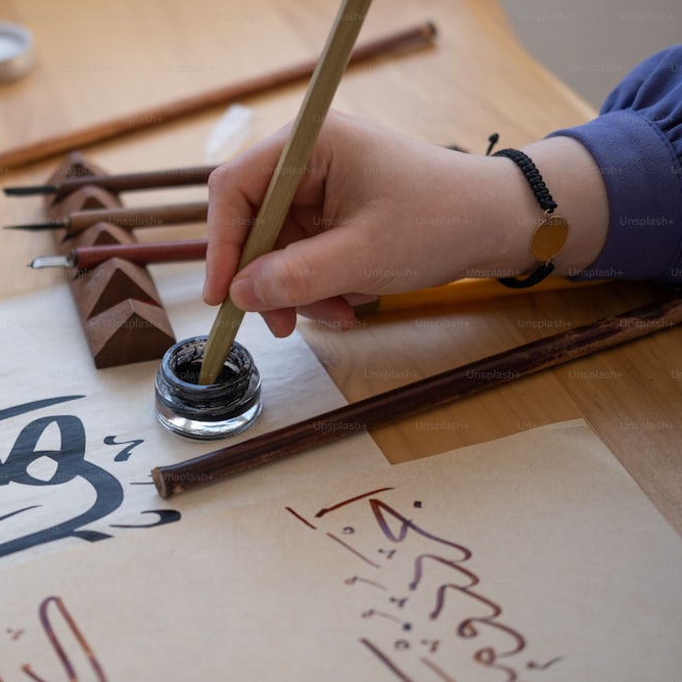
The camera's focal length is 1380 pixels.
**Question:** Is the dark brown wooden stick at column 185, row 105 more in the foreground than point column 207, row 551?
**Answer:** nope

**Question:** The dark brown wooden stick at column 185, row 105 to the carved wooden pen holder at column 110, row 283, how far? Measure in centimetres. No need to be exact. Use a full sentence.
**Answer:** The Euclidean distance from the dark brown wooden stick at column 185, row 105 to the carved wooden pen holder at column 110, row 283 measures 18 centimeters.

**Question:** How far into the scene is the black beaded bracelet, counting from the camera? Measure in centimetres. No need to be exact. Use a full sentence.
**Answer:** The black beaded bracelet sits 58 centimeters from the camera.

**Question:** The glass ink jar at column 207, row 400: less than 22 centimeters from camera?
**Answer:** nope

